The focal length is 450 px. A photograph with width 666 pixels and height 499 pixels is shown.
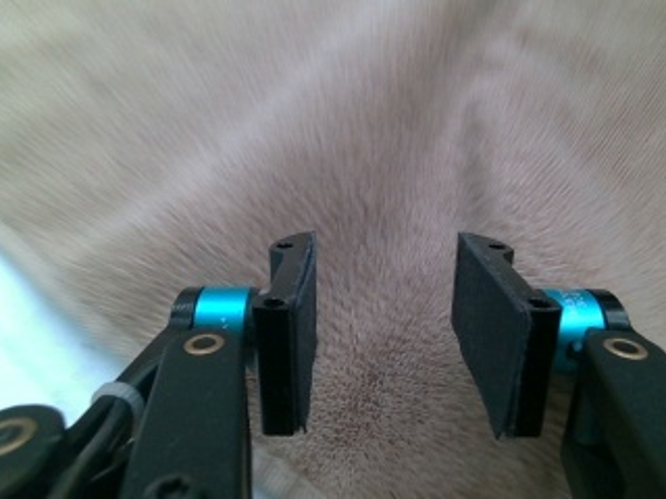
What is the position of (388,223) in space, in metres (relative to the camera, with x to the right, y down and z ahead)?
(0.017, -0.008, 0.140)

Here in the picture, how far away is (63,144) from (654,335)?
199 mm

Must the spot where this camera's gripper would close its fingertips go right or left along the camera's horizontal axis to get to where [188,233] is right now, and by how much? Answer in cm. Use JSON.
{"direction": "left", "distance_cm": 5.7}

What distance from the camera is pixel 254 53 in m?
0.176

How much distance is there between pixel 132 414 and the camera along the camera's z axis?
65 millimetres

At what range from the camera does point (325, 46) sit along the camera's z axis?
0.175 meters

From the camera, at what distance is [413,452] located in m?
0.112

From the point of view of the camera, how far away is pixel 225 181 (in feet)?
0.486

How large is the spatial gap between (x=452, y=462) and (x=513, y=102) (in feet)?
0.408

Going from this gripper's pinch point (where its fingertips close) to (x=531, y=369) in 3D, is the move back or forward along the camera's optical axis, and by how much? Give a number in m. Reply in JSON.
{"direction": "back", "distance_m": 0.040}

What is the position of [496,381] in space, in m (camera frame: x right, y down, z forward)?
(0.030, 0.024, 0.081)

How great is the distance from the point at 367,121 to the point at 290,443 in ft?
0.349

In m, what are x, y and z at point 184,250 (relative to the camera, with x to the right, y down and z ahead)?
(-0.045, 0.000, 0.138)

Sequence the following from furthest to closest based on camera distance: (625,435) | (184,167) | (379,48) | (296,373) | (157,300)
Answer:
(379,48)
(184,167)
(157,300)
(296,373)
(625,435)

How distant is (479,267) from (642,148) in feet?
0.353

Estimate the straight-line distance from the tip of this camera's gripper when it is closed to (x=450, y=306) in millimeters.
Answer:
28

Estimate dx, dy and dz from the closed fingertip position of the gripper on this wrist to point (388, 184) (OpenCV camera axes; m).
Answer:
(0.006, -0.029, 0.033)

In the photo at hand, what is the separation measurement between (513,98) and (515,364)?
0.122 m

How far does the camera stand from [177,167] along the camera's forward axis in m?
0.152

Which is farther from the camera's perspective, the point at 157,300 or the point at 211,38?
the point at 211,38

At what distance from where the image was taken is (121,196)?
0.148m

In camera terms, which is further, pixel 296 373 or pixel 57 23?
pixel 57 23

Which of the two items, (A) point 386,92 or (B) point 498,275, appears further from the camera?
(A) point 386,92

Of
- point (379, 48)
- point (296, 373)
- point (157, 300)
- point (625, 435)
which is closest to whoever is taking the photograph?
point (625, 435)

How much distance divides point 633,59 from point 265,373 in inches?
7.37

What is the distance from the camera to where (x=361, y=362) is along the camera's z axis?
122 mm

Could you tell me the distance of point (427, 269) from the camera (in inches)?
5.27
